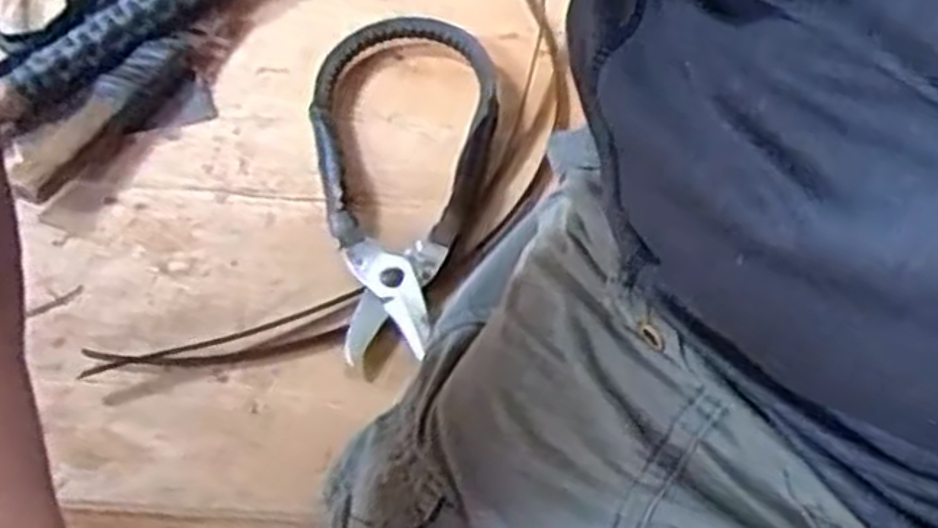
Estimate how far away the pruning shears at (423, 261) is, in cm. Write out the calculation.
Opposite edges: (379, 20), (418, 359)
Physical size parallel to the image plane ≈ 17.6 cm
Size in pixels = √((418 - 379)² + (359 - 20)²) = 341 px
Focal length ≈ 1000 px
Depth = focal length × physical size / size in pixels = 1000 × 17.6 / 341 = 51.6 cm
